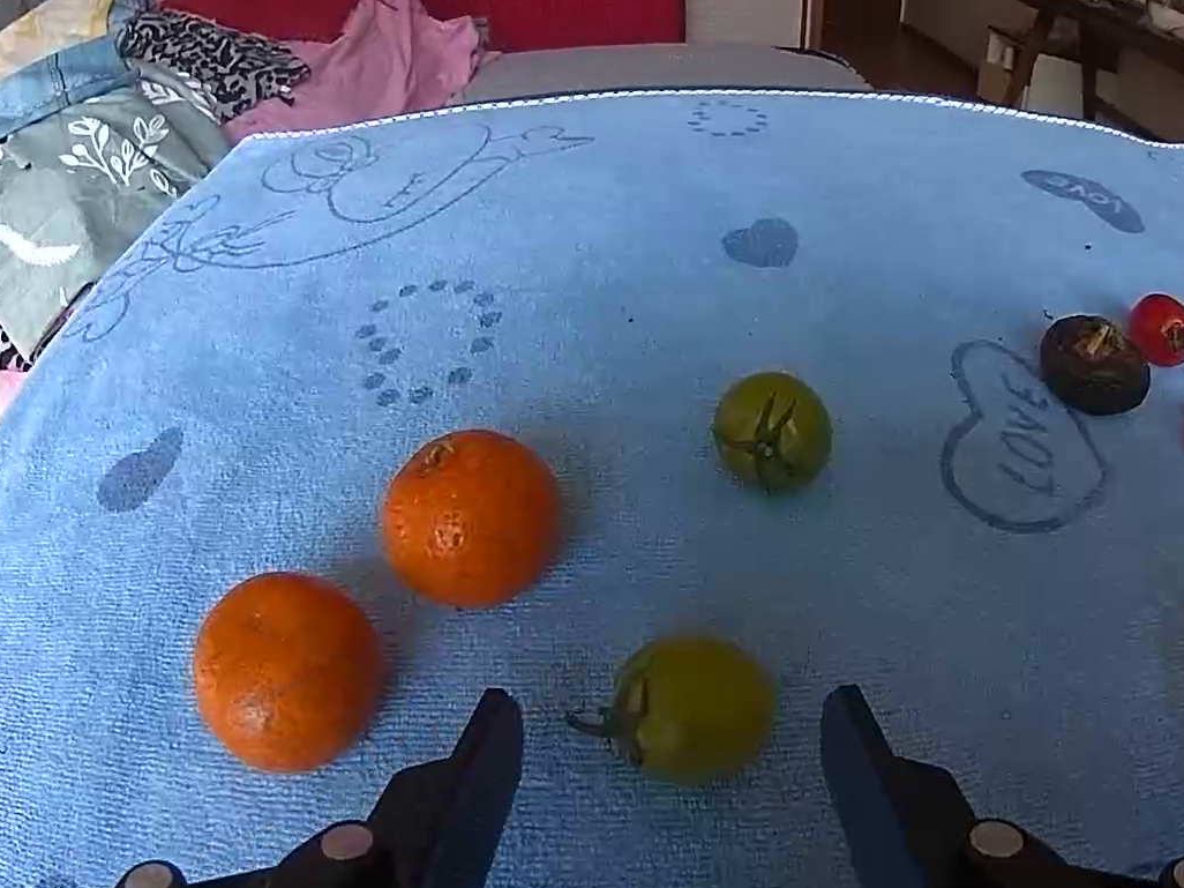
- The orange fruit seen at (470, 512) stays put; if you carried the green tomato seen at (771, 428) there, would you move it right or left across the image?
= left
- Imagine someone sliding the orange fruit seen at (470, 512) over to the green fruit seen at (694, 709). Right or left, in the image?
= right
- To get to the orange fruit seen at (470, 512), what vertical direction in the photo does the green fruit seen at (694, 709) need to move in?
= up
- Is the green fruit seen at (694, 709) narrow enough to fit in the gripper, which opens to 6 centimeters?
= yes
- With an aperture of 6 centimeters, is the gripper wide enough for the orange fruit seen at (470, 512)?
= yes
